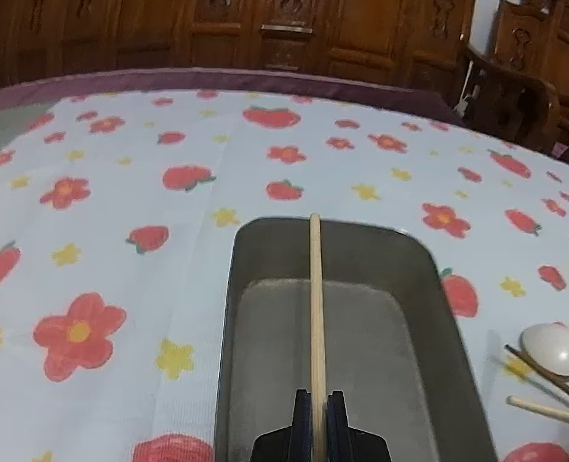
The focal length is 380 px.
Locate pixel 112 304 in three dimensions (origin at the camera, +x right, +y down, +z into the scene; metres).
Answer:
(-0.118, 0.045, 0.237)

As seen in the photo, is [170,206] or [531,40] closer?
[170,206]

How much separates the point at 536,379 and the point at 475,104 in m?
0.979

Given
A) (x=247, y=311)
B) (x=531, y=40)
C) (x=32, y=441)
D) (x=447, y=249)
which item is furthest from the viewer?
(x=531, y=40)

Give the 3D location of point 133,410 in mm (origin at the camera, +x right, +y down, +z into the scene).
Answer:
(-86, 94, 179)

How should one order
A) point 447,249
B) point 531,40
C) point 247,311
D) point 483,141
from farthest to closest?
point 531,40
point 483,141
point 447,249
point 247,311

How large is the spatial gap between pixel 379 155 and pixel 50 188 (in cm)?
37.8

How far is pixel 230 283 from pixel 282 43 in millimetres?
1116

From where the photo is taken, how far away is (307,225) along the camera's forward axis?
24.1cm

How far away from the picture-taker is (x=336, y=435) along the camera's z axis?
90mm

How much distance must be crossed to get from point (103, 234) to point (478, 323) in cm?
31.0

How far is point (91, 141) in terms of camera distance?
0.430 metres

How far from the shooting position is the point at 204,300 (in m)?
0.247

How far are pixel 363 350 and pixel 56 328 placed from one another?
0.206m

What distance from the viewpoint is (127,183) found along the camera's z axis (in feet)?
1.163

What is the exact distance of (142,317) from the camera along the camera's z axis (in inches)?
9.09

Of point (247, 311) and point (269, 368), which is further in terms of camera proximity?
point (247, 311)

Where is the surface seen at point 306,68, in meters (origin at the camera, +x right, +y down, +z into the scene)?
(0.057, -0.527, 1.139)

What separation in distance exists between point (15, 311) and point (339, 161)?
1.160 ft

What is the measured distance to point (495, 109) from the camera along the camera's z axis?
34.25 inches

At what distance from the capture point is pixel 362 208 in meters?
0.354

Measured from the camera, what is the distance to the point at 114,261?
26.9 cm
